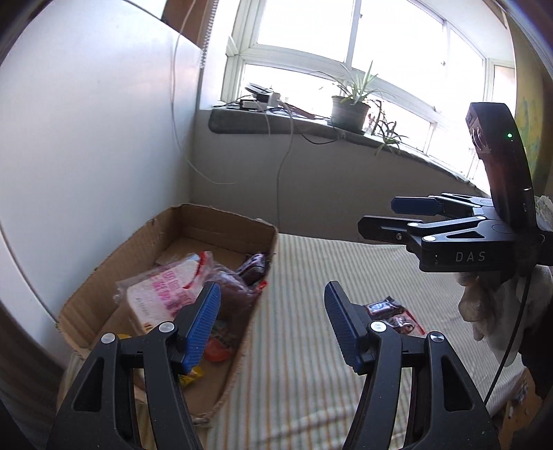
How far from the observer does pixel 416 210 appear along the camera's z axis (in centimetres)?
18.4

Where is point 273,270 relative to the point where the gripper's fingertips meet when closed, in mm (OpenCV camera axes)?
(2, 26, 181)

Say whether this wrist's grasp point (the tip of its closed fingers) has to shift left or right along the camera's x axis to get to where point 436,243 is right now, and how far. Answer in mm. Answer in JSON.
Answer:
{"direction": "right", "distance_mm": 89}

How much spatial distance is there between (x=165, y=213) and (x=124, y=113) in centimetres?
17.1

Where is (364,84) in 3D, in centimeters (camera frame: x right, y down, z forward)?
(32.1, -50.6, 56.5)

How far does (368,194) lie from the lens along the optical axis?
72.2cm

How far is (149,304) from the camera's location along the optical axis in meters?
0.171

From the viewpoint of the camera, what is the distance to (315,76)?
3.609 ft

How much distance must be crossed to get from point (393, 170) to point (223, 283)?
2.450 ft

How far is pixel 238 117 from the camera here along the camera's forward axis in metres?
0.574

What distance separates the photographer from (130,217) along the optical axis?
31.1 centimetres

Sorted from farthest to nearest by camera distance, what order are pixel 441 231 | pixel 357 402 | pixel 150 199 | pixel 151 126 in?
pixel 150 199
pixel 151 126
pixel 357 402
pixel 441 231

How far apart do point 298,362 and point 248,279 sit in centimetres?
10.7

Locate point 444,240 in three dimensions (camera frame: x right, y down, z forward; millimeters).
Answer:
(94, 6, 89)

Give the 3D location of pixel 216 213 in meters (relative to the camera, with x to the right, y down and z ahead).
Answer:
(-0.082, -0.025, 0.307)

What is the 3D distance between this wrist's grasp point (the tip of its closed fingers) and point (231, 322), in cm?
10.3

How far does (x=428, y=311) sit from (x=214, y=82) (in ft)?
2.992

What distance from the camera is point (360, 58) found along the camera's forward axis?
3.361 feet

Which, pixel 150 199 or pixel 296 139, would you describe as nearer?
pixel 150 199

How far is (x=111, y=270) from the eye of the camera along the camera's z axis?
0.616 ft

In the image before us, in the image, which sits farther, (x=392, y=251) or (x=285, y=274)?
(x=392, y=251)

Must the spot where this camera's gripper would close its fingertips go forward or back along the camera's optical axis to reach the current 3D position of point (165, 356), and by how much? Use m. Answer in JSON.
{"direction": "back", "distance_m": 0.073}

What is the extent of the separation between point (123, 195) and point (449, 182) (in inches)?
45.45

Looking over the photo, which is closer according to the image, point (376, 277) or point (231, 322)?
point (231, 322)

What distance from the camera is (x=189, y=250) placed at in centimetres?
30.7

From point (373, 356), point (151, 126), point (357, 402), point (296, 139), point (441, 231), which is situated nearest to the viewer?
point (373, 356)

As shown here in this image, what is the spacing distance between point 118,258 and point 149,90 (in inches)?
11.40
